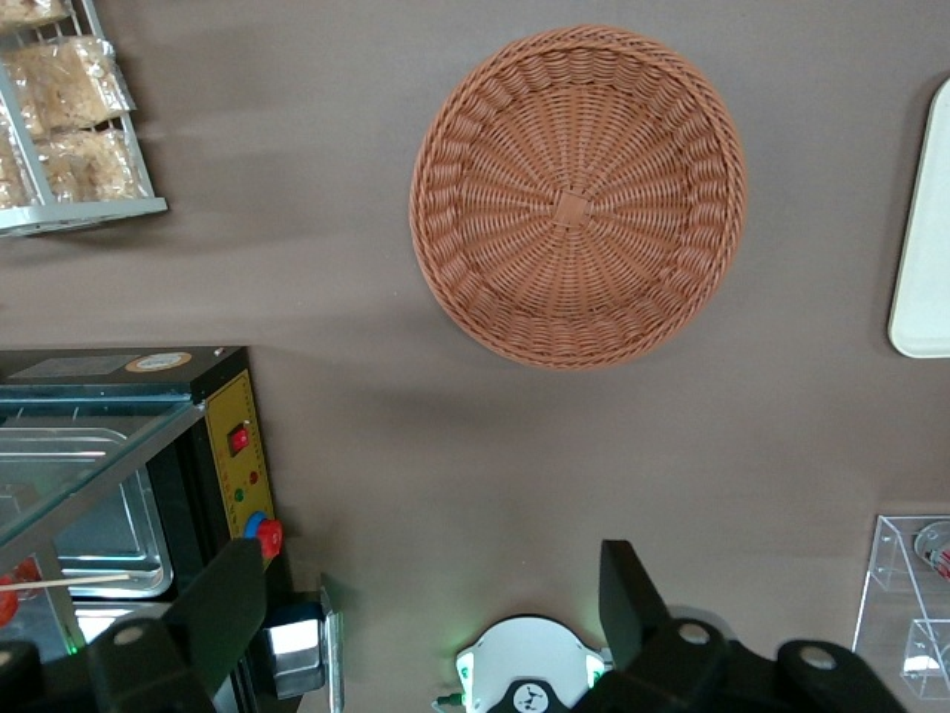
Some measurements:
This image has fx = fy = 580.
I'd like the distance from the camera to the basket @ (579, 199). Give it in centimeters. The distance between the lens and the basket @ (579, 199) is 54.1 cm.
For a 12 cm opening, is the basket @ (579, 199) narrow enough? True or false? False
